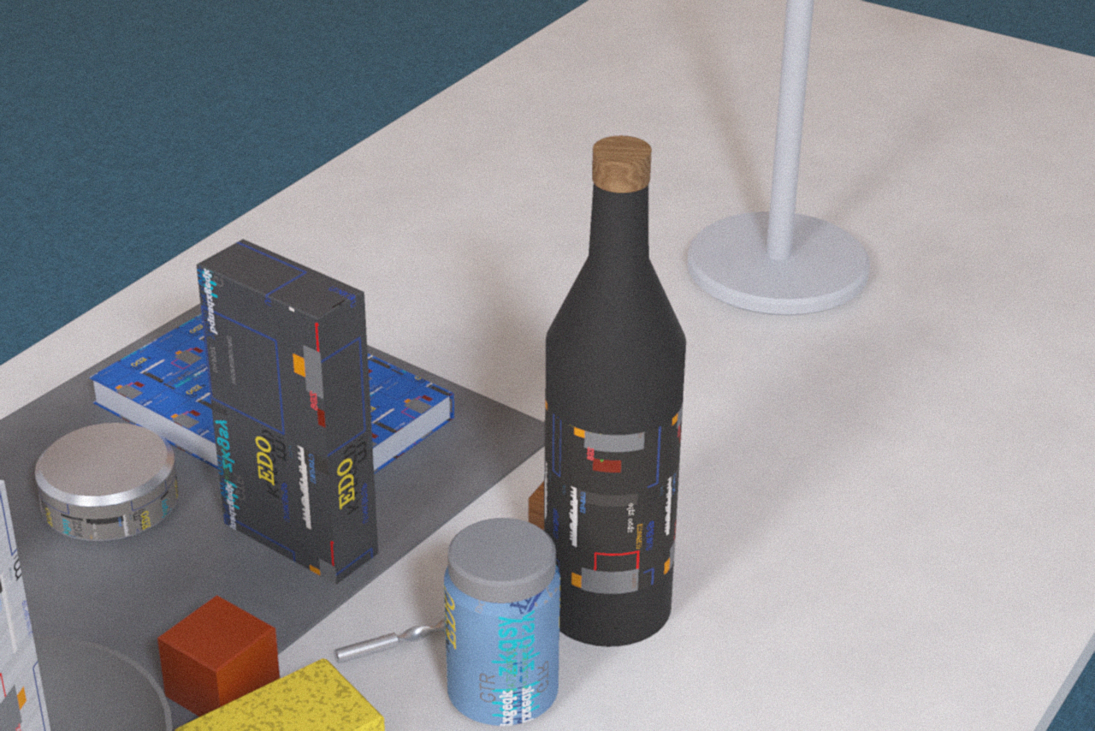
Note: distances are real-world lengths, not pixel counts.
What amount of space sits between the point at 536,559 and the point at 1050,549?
1.185 ft

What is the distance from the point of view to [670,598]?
112.3 centimetres

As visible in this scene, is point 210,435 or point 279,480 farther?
point 210,435

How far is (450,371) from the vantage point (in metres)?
1.345

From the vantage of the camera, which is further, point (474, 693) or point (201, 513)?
point (201, 513)

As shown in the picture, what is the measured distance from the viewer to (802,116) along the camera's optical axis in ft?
4.551

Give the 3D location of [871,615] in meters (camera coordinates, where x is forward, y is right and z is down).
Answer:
(1.134, 0.191, 0.147)

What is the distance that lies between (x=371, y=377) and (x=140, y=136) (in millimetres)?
2048

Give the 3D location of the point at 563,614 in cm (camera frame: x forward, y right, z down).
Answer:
(111.0, 0.9, 14.3)

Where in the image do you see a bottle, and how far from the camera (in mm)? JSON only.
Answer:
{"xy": [614, 418], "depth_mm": 1020}

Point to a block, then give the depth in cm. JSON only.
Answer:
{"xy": [217, 656], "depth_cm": 102.9}

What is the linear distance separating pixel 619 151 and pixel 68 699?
0.418 meters

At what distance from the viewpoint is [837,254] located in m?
1.456

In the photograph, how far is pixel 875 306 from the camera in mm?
1422

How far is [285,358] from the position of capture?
107.9cm

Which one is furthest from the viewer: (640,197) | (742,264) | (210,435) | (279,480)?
(742,264)

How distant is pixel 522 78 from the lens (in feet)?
5.720

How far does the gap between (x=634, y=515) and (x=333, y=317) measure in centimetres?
19.8

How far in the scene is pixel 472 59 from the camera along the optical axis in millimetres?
3490
